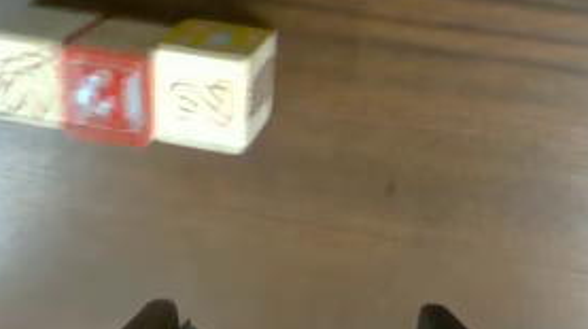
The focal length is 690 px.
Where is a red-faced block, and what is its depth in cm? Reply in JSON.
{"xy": [109, 56], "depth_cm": 20.5}
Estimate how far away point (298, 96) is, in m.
0.230
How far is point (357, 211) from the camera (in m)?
0.241
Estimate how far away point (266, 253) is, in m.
0.257
